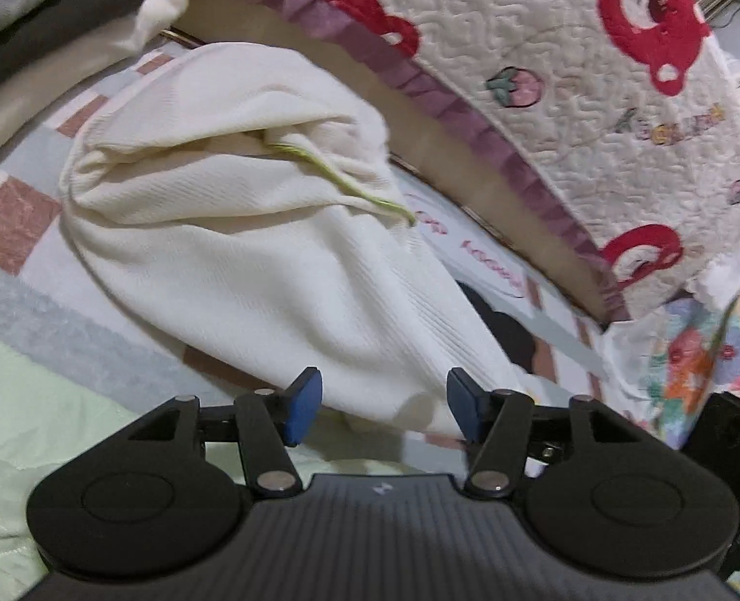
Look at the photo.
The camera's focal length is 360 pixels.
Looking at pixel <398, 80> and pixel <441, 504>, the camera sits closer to pixel <441, 504>.
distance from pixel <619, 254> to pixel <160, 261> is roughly 689 mm
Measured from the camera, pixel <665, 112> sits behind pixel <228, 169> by 169 mm.
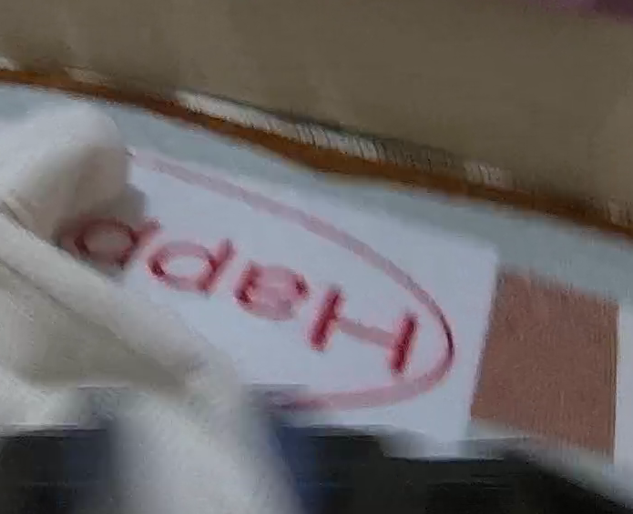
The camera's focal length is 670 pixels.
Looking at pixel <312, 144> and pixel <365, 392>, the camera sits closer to pixel <365, 392>.
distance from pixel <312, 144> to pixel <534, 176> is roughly 92 mm
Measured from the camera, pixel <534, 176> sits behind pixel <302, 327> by 64 mm.
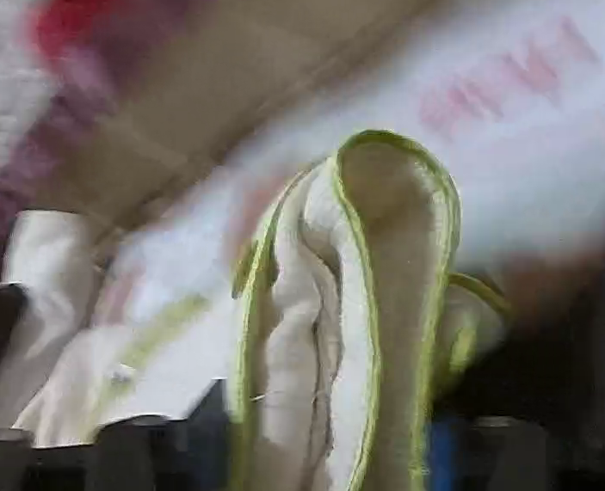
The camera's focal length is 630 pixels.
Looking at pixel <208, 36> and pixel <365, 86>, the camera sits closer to pixel <365, 86>.
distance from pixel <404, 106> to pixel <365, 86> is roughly 51 mm
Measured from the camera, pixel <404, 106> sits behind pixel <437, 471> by 203 mm.
